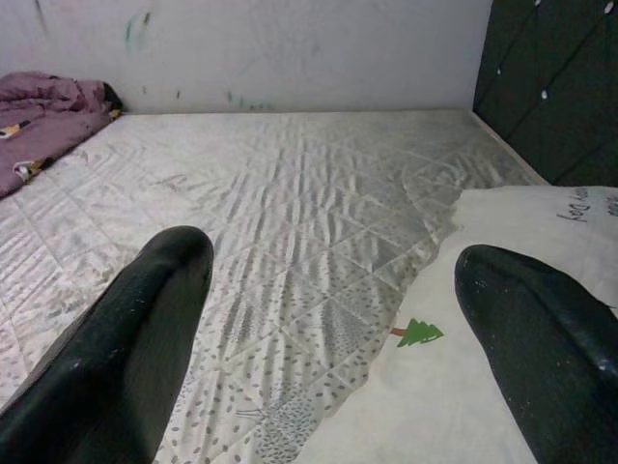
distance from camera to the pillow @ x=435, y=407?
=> 0.327 m
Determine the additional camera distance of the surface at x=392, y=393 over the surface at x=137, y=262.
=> 0.274 m
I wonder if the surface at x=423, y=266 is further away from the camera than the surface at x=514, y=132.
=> no
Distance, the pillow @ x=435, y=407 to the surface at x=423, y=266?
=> 0.366 m
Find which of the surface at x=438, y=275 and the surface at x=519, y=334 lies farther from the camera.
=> the surface at x=438, y=275
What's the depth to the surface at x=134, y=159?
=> 1.063 m
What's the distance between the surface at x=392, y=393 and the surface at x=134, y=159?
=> 0.958 m
